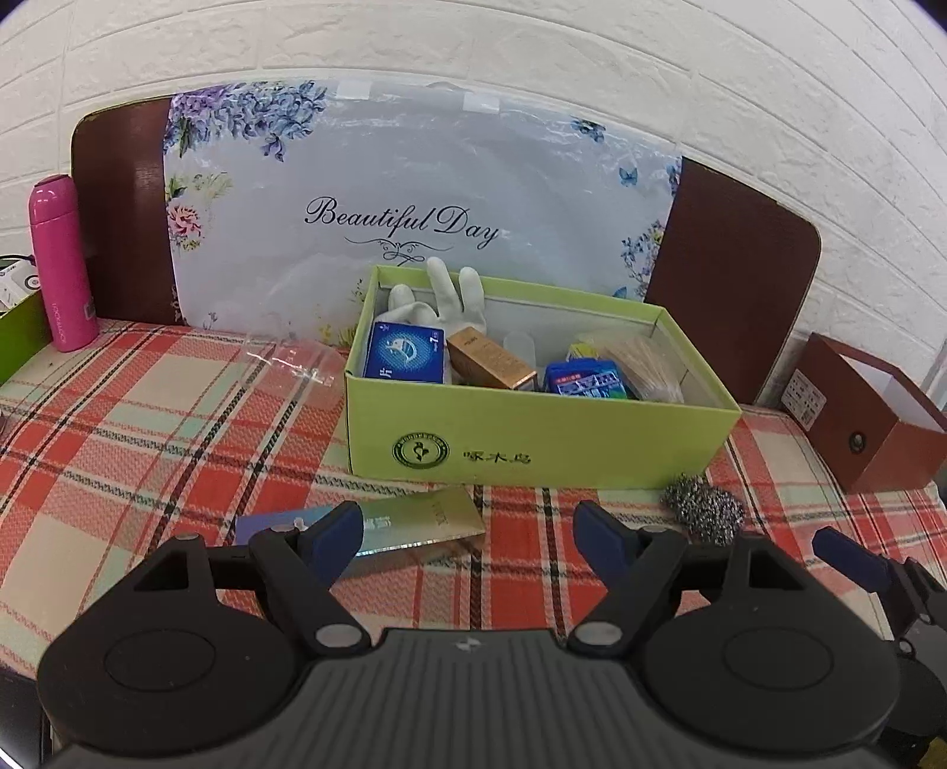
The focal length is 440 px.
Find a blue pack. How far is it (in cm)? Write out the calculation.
Pixel: (583, 379)
Endpoints: (544, 376), (622, 378)
Span in pixels = √((622 − 544)² + (378 − 376)²) = 78 px
True span ≈ 5.6 cm
Depth = focal length × true span ÷ span in pixels = 440 × 5.6 ÷ 78 = 31.6 cm
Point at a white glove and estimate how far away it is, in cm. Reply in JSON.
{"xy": [438, 296], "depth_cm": 36.3}
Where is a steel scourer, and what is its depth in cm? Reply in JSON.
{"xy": [702, 512], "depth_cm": 28.0}
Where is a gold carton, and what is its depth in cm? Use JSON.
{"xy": [492, 361], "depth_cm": 31.0}
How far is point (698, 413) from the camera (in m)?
0.27
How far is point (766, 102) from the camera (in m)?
0.28
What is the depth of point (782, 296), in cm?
38.9
